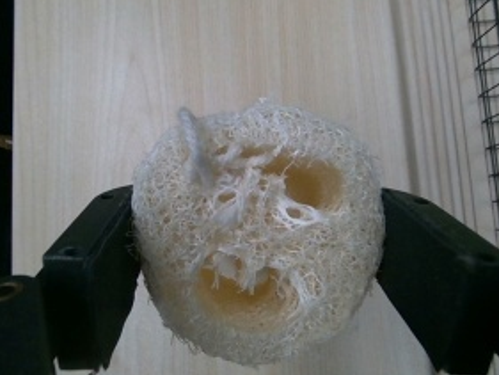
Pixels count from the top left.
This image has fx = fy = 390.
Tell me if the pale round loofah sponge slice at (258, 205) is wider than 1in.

yes

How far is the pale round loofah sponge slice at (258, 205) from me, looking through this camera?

I'd say 7.3cm.

